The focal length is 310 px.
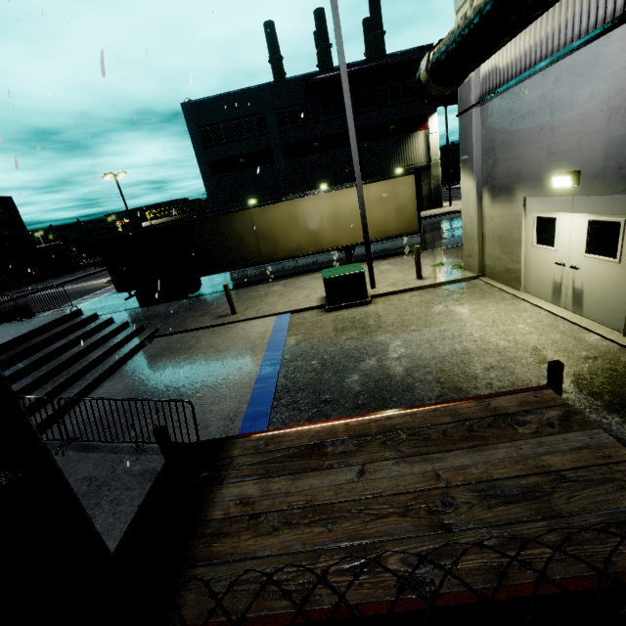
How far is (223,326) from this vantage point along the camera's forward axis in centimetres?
1096

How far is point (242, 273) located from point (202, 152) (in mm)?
18986

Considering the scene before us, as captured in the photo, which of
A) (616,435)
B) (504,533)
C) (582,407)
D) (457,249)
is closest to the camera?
(504,533)

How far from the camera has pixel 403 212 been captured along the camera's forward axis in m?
14.5

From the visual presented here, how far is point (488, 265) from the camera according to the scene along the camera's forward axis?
1002 centimetres

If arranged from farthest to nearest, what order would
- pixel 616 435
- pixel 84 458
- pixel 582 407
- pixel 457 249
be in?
pixel 457 249 → pixel 84 458 → pixel 582 407 → pixel 616 435

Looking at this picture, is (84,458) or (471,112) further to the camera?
(471,112)

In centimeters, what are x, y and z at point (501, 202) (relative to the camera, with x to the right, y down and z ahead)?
(524, -307, 872)

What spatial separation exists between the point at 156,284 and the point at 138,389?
9389 mm

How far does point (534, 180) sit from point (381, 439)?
8178 mm

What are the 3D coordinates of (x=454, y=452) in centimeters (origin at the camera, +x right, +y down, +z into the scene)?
(73, 72, 162)

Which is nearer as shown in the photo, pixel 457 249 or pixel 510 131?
pixel 510 131

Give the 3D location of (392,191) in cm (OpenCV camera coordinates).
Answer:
(362, -553, 1422)

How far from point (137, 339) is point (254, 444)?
33.8ft

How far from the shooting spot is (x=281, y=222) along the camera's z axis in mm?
14680

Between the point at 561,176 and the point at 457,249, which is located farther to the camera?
the point at 457,249

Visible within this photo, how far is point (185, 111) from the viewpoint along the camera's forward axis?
31312 mm

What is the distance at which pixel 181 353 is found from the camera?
9.31m

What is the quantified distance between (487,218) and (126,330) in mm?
12582

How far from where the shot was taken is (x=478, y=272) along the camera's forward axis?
10430 millimetres

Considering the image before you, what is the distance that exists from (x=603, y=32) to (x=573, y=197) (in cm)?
261

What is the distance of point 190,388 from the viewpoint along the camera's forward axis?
717 centimetres

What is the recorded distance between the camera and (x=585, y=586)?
3.34 ft
